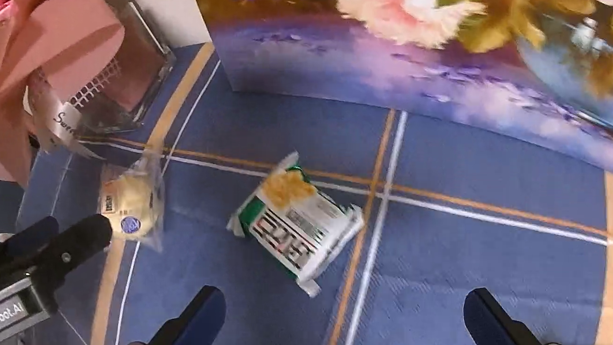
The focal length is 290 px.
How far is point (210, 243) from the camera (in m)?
0.203
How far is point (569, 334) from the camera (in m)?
0.143
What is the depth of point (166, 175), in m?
0.231
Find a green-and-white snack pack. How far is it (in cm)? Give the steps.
Pixel: (299, 223)
Opposite edges: (258, 187), (337, 254)
Size in pixels = sqrt((337 - 258)^2 + (254 - 187)^2) = 104 px
Actual size: about 6.6 cm
Distance = focal length * actual size / size in pixels = 290 * 6.6 / 104 = 18.4 cm
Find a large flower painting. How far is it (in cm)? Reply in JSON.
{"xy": [543, 10], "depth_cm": 10.2}
